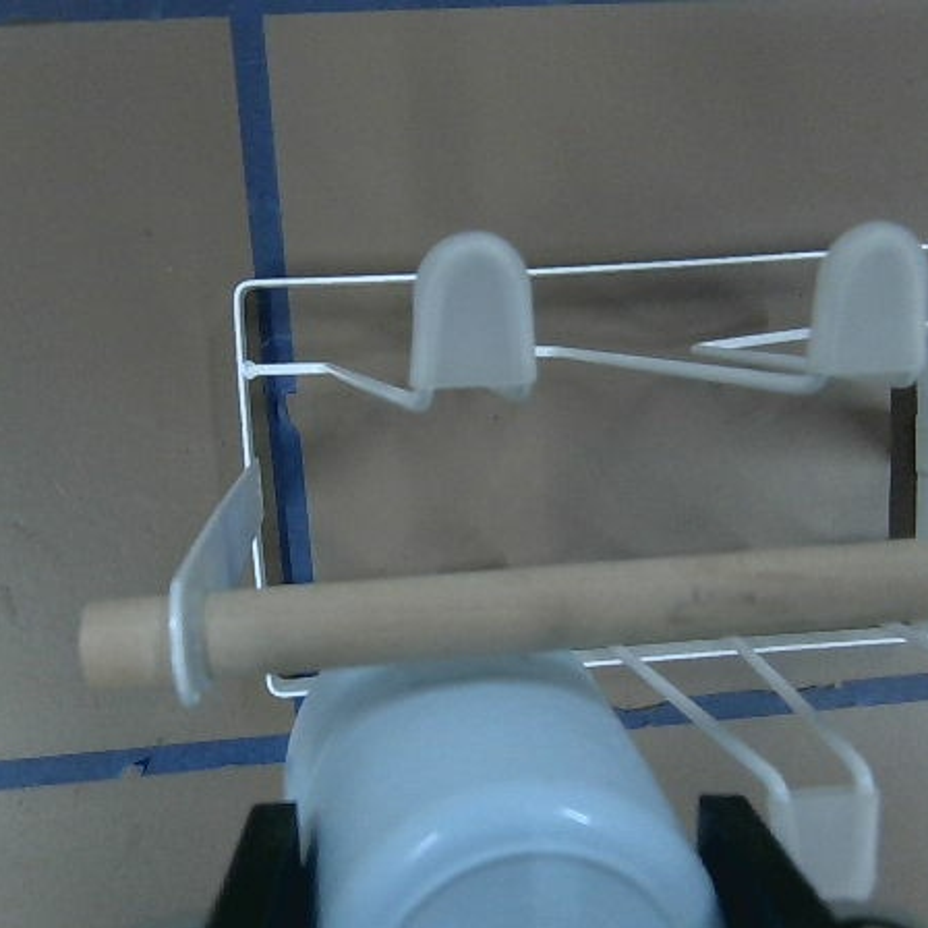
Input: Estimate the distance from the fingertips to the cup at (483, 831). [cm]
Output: about 2.9 cm
